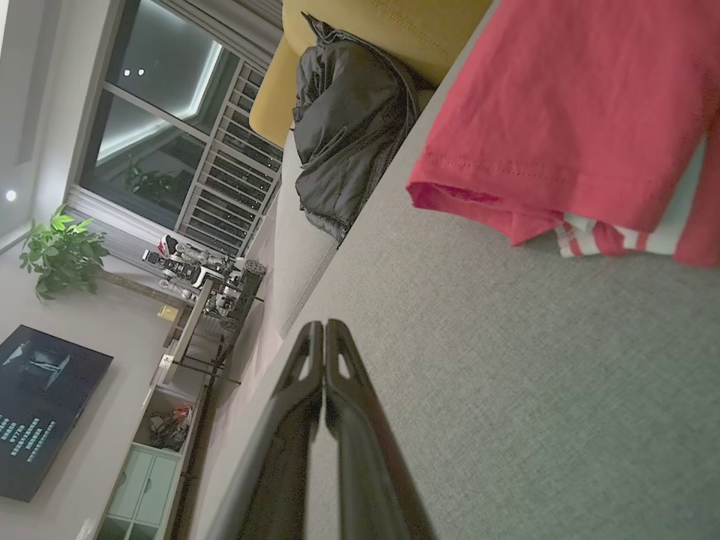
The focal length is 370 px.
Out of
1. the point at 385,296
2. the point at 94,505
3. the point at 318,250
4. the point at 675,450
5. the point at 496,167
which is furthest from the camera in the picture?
the point at 94,505

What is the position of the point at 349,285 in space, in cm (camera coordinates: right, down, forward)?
(-1.2, 1.6, 37.9)

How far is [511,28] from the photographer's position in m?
0.180

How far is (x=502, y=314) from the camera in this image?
0.204 meters

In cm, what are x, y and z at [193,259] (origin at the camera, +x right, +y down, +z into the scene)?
(-150.3, -8.8, 321.9)

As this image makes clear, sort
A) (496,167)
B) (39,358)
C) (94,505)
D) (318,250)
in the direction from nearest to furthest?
1. (496,167)
2. (318,250)
3. (94,505)
4. (39,358)

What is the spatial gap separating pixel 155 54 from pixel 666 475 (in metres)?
4.563

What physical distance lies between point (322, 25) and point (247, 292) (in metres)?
2.665

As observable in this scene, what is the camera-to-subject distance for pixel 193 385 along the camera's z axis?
2.888 m

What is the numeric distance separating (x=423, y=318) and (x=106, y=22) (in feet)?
13.690

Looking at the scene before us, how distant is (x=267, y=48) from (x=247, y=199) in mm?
1626

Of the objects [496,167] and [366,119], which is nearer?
[496,167]

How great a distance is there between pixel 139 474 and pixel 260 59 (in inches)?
143.02

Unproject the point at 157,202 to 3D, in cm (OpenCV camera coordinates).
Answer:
(-245.8, -81.4, 427.0)

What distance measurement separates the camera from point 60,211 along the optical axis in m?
3.634

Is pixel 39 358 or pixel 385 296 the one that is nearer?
pixel 385 296

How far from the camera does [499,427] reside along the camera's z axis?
182 mm

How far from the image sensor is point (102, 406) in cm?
270.5

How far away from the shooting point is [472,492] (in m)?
0.182

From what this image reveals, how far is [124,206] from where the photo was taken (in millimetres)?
4237

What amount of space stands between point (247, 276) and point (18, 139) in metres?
2.402

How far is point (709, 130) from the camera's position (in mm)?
139
